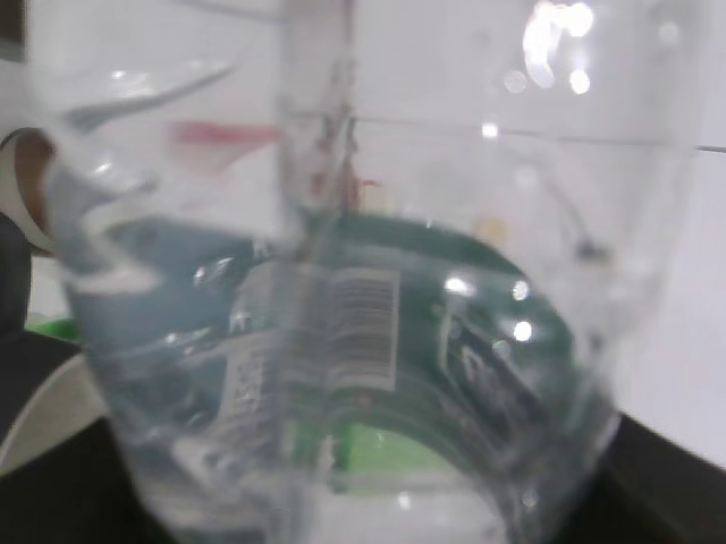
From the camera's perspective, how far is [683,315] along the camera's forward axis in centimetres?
34.8

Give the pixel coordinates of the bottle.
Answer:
(342,341)

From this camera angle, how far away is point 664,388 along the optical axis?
34.4cm

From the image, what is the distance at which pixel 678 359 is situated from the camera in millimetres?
344

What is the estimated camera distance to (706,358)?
342 mm

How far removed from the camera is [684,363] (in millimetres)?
343
